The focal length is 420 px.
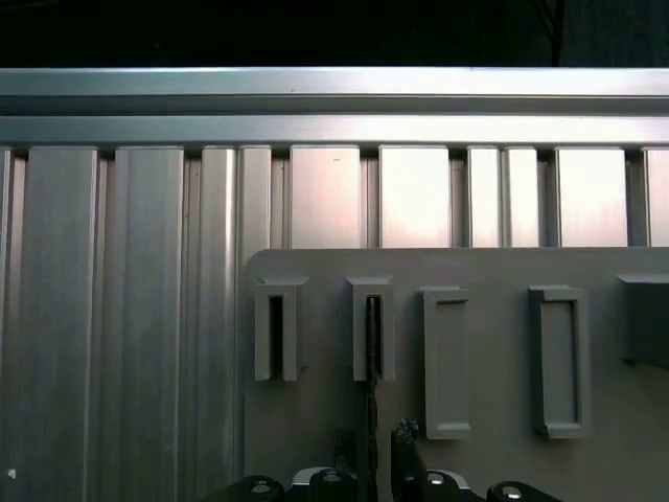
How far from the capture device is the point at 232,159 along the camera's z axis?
0.597ft

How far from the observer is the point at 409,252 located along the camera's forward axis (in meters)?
0.175

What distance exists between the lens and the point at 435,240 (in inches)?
7.12

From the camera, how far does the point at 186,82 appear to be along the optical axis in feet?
0.592

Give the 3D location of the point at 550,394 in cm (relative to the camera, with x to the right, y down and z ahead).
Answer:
(8.7, 5.5, 16.5)

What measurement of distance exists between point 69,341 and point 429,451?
6.33 inches

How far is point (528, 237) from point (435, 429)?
0.091 meters

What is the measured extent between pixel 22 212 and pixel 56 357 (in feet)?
0.214

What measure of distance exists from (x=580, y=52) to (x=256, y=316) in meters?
1.197

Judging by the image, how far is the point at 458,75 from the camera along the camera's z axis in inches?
7.18

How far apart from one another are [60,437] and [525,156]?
238 mm

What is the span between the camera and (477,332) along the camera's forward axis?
6.81 inches

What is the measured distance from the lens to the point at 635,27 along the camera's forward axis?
1.027m

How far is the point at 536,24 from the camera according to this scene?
101.1 centimetres

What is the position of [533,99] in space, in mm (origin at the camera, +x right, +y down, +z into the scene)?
(90, -70, 184)

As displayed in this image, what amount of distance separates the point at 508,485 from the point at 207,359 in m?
0.123

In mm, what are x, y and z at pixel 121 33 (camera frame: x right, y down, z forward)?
(-516, -544, 1001)

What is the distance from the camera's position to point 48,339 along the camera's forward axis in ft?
0.584
